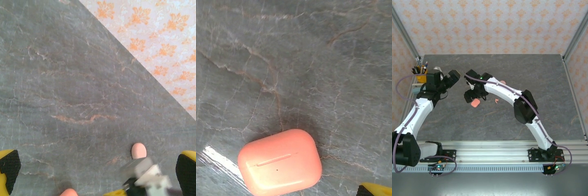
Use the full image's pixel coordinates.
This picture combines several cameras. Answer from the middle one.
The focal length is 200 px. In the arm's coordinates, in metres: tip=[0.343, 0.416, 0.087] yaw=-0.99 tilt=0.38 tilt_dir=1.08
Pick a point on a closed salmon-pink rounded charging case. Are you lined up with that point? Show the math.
Closed salmon-pink rounded charging case: pixel (280, 162)
Spot straight below the gripper: (282, 160)
Error right in the picture ≈ -0.002 m
Error up in the picture ≈ -0.001 m
Picture right, in the arm's axes = (cos(yaw), sin(yaw)) = (cos(-0.99), sin(-0.99)) = (0.549, -0.836)
Picture up, in the arm's axes = (-sin(yaw), cos(yaw)) = (0.836, 0.549)
Move = error right · picture right + error up · picture up = -0.002 · (0.549, -0.836) + (-0.001) · (0.836, 0.549) = (-0.002, 0.001) m
Target = tip + move = (0.343, 0.416) + (-0.002, 0.001) = (0.341, 0.417) m
Length of the move = √((-0.002)² + 0.001²) = 0.002 m
Lined up (within 0.02 m)? 0.002 < 0.02, so yes
